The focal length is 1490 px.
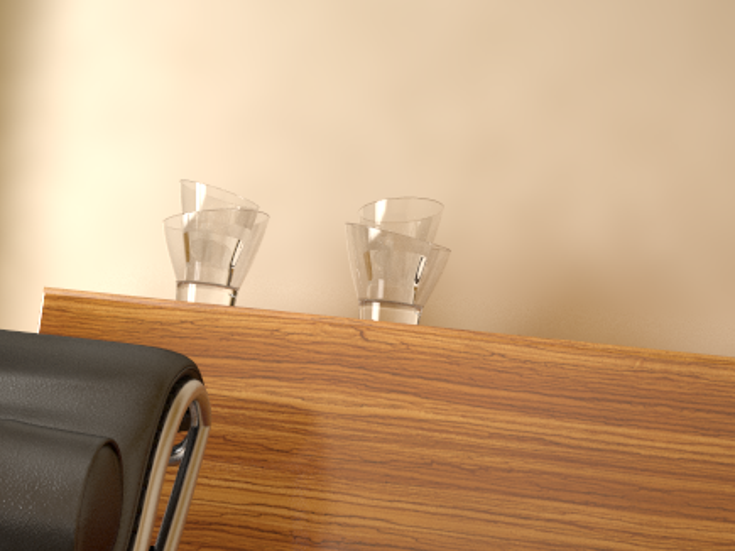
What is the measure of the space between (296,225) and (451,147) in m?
0.28

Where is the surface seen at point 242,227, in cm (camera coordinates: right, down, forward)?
(-18, -7, 212)

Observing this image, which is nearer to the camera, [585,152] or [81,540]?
[81,540]

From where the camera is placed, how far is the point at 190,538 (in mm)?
1946

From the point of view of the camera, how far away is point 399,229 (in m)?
2.09

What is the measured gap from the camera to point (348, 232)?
2114mm

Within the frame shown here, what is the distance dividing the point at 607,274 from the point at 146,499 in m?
1.19

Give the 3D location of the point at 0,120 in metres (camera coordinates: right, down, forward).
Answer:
(-0.63, -0.27, 2.53)

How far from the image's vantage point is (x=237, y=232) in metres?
2.11

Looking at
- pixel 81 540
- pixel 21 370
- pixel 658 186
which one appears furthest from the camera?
pixel 658 186

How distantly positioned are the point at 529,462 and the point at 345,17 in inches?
35.9

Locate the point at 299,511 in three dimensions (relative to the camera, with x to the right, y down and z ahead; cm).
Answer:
(-9, 30, 194)

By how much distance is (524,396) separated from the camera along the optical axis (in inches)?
75.9

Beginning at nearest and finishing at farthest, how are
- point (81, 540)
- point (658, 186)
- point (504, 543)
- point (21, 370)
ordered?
1. point (81, 540)
2. point (21, 370)
3. point (504, 543)
4. point (658, 186)

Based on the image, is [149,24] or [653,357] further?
[149,24]

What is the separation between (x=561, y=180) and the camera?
2.41m

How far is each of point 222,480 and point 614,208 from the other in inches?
32.4

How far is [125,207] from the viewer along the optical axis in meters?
2.48

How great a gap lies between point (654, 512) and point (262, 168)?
914 mm

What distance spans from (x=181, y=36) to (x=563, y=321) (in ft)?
2.62

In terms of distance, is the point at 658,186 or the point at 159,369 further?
the point at 658,186

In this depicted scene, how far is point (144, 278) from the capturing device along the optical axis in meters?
2.46

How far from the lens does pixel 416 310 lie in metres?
2.10
